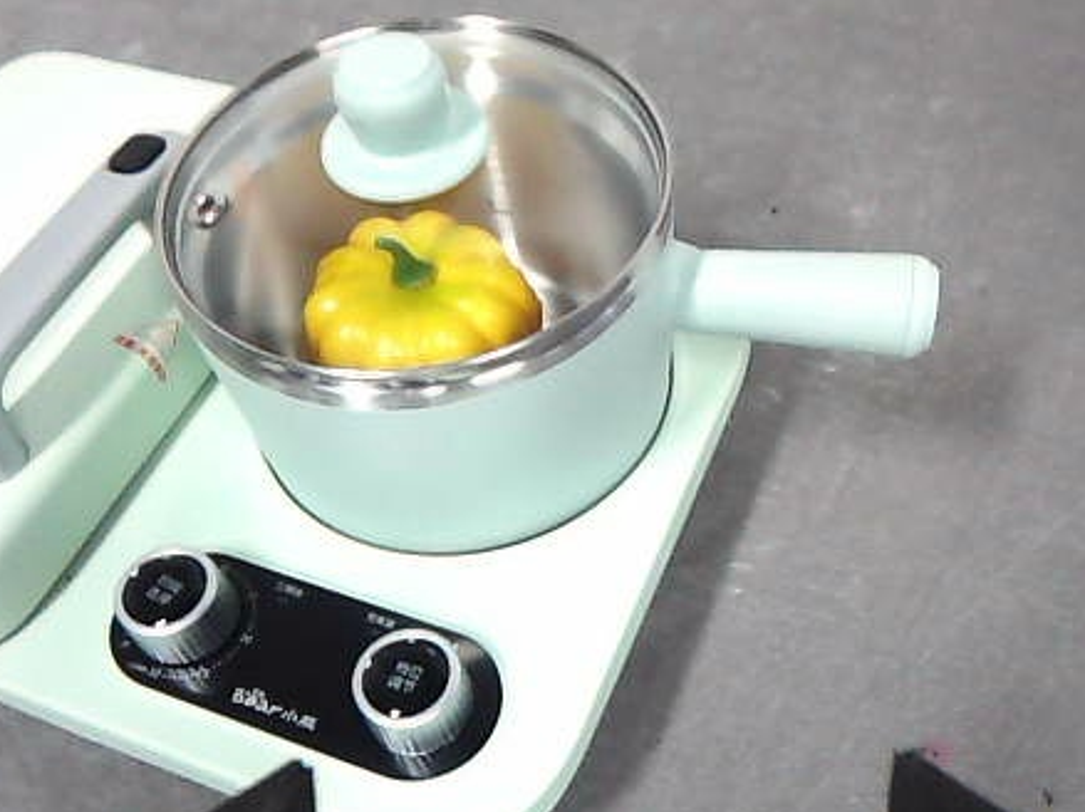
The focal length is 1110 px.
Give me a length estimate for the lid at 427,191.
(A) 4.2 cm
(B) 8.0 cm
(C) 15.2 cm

(C) 15.2 cm

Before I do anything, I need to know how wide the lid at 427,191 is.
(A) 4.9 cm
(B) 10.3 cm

(B) 10.3 cm

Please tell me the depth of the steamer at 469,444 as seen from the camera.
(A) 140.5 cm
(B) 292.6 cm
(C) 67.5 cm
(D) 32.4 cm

(D) 32.4 cm

